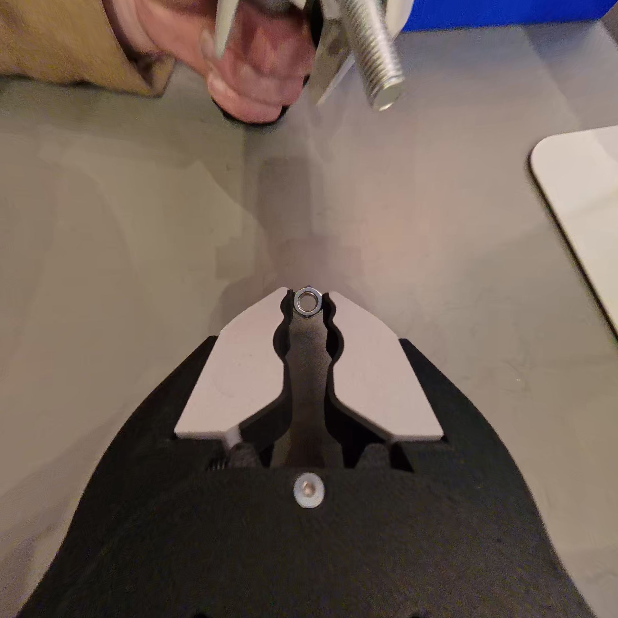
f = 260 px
- What is the depth value of the point at (x=162, y=500) (mm)?
- around 49 mm
- what is distance between the small hex nut near (x=308, y=302) and the point at (x=162, y=500)
Give it in mm.
- around 108 mm
- From the camera's viewpoint, is the point at (x=305, y=45) closer in than the point at (x=123, y=341)?
- yes
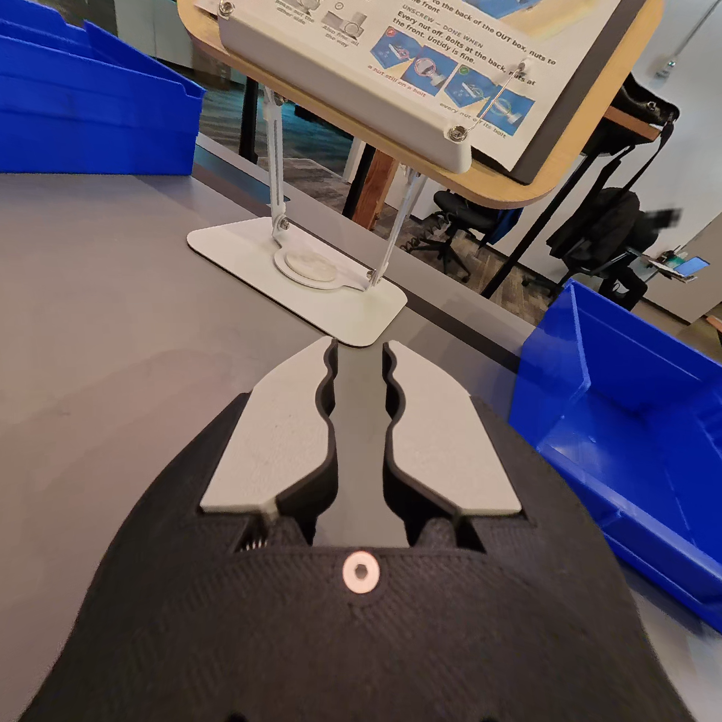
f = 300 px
- What is the depth value of the illustrated sheet near (x=449, y=58) (mm)?
- around 226 mm
- what is distance between the point at (x=403, y=304) and the illustrated sheet near (x=449, y=58)
Give it in mm.
- around 220 mm
- From the camera's viewpoint, is the point at (x=439, y=400) closer in than the point at (x=128, y=460)?
- yes
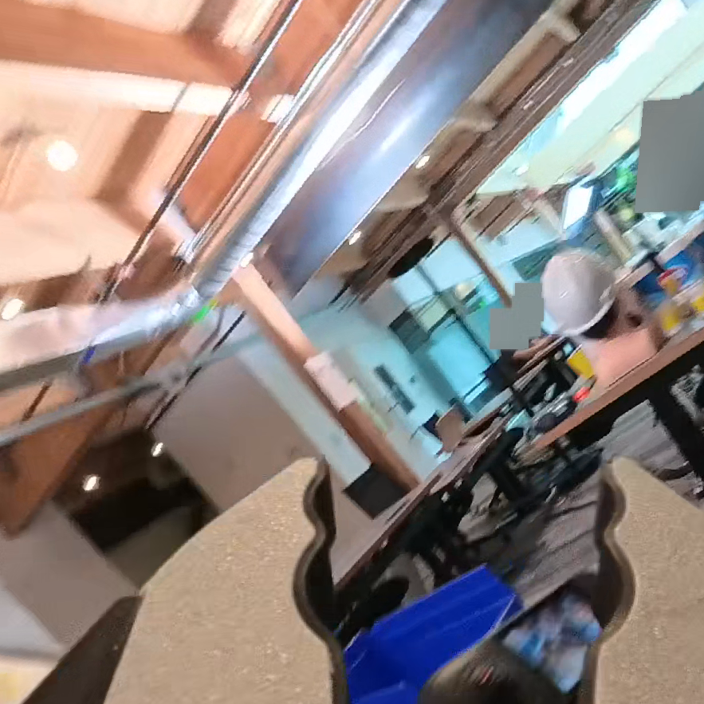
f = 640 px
- What is the depth value of the point at (x=470, y=565) (mm)?
- around 3662 mm
- what is distance between the point at (x=198, y=88) and the point at (x=646, y=454)
Give it in mm.
- around 3147 mm
- From the camera's viewpoint, is the point at (x=251, y=555) closer in than the blue bin near (x=422, y=646)?
- yes
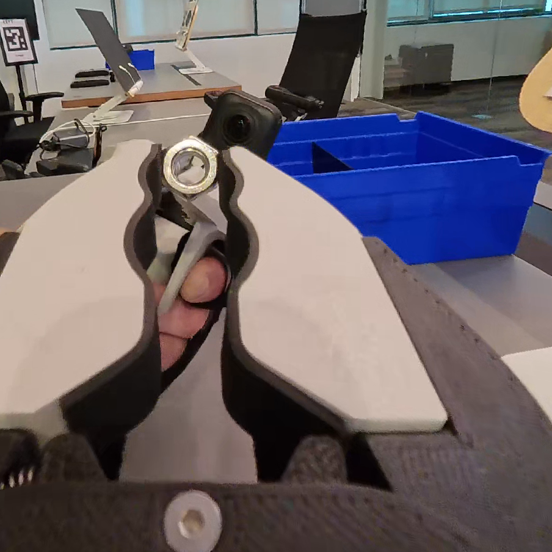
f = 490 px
- What is the depth value of the point at (x=130, y=148) (mm)?
- around 114 mm
- what is distance between the point at (x=333, y=360) and the blue plastic bin near (x=405, y=191)
Give it in mm.
- around 386 mm
- From the camera's viewpoint, is the point at (x=262, y=196) closer in than the point at (x=395, y=179)?
- yes
